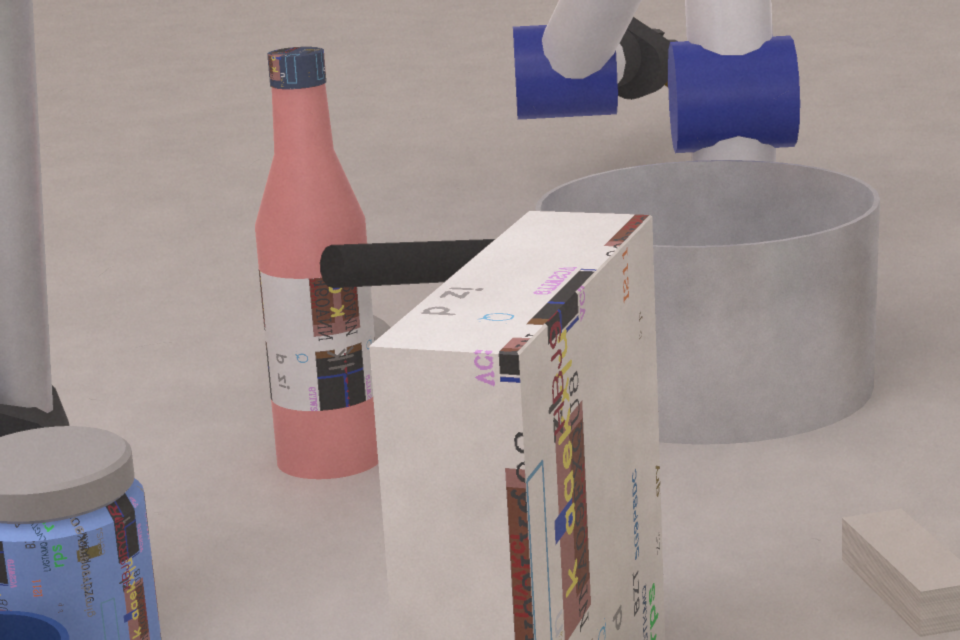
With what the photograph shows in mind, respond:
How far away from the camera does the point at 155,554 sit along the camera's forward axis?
39.61 inches

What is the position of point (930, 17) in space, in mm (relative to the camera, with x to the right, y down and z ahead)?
(537, -360, 2366)

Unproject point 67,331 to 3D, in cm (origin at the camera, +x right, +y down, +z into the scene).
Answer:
(-28.5, 0.8, 137.3)

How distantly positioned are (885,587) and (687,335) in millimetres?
225

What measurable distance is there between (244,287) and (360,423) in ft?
1.27

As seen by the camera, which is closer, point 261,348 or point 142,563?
point 142,563

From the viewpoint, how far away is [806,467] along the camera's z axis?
3.499ft

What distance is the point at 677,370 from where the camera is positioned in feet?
3.59

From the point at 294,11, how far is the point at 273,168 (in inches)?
65.78

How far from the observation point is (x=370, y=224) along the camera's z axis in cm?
160.0

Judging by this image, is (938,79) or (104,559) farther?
(938,79)

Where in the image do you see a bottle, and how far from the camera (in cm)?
(296, 292), 105.7 cm

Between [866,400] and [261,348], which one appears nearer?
[866,400]

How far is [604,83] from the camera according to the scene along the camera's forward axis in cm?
154.5

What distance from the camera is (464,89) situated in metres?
2.11

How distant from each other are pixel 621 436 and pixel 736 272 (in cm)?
30.3

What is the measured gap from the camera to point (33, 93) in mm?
831

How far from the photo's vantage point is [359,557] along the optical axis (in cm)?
98.9
